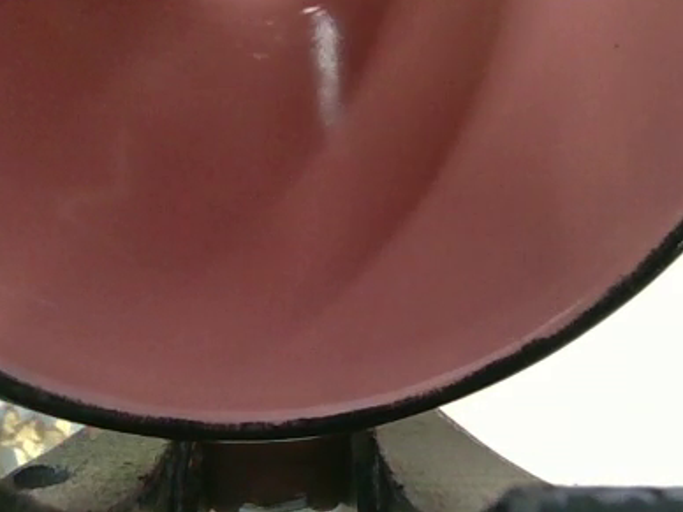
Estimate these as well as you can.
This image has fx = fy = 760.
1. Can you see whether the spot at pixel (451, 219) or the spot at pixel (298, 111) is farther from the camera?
The spot at pixel (298, 111)
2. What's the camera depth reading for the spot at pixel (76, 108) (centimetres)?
Approx. 10.7 centimetres
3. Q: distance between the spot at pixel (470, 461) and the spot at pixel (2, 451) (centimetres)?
Approx. 43.4 centimetres
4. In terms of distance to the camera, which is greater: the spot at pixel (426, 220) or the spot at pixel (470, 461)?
The spot at pixel (426, 220)
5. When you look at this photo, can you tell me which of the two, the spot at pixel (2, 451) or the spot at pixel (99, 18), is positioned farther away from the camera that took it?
The spot at pixel (2, 451)
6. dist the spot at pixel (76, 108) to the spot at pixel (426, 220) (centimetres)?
Approx. 5.3 centimetres
